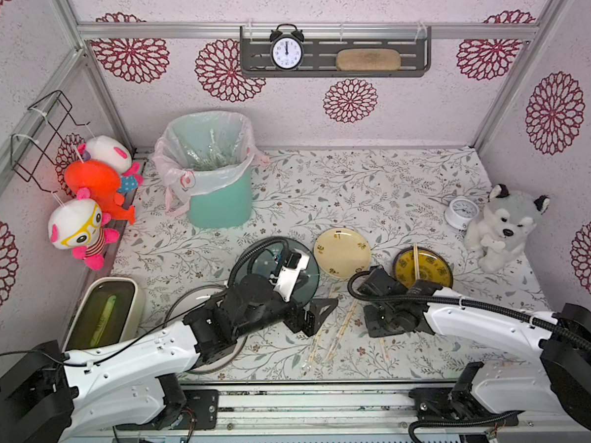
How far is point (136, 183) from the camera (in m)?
1.08
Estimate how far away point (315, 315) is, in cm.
65.7
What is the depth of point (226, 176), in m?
0.83
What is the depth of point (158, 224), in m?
1.05
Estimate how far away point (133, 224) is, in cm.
105.1
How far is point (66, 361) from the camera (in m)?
0.45
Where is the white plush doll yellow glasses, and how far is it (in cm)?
(78, 225), 80.5 cm
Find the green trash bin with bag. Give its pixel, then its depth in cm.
(203, 165), 101.5 cm
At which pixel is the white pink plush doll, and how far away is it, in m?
(131, 177), 1.064 m
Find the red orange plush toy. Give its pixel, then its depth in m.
(90, 174), 0.908 m
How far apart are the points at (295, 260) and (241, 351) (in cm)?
30.5
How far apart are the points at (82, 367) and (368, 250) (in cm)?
70.7
